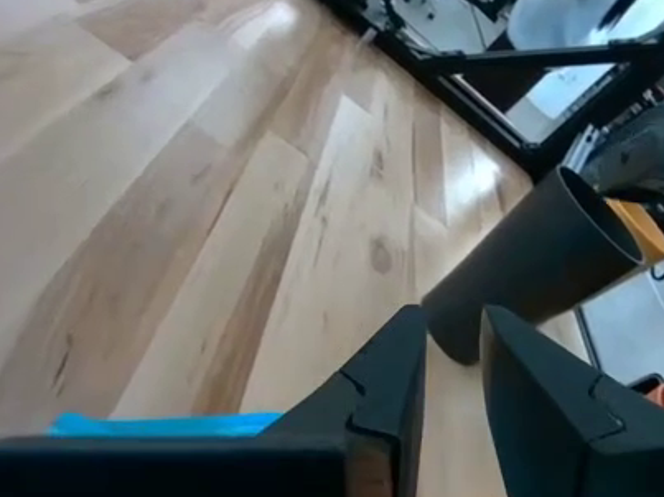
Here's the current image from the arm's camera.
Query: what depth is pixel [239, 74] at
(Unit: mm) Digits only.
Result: 426
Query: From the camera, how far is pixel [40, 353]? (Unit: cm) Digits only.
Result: 20.8
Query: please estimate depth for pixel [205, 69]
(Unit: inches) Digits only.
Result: 15.8
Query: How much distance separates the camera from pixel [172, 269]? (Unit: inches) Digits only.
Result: 10.5
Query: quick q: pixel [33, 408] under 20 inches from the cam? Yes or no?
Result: yes
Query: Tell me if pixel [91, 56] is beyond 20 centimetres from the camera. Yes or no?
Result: yes
